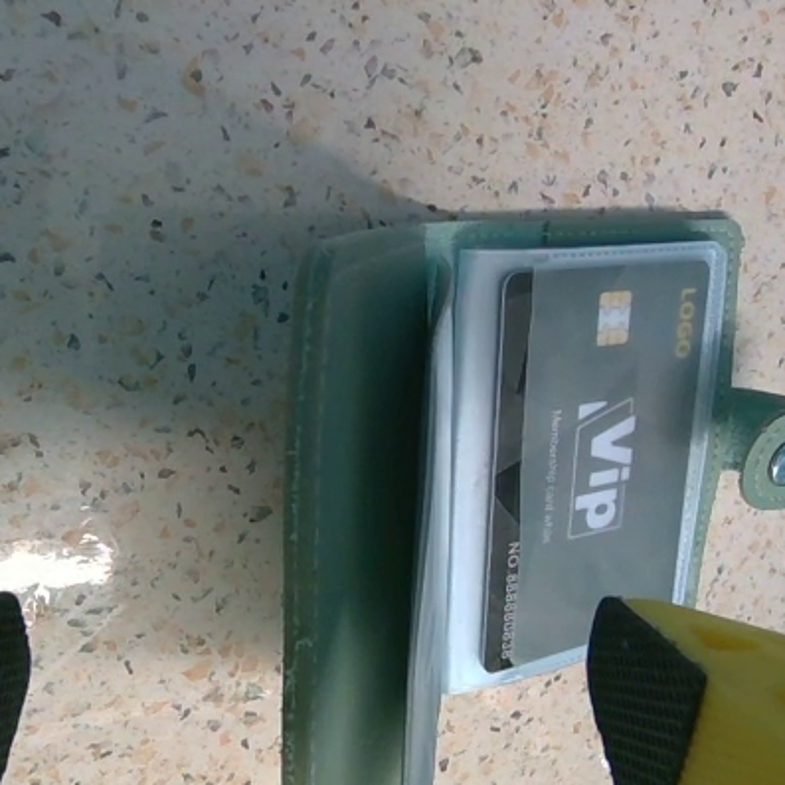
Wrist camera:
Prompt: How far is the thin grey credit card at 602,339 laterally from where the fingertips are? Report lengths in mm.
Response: Right: 59 mm

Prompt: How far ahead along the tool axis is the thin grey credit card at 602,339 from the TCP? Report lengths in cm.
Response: 7.4 cm

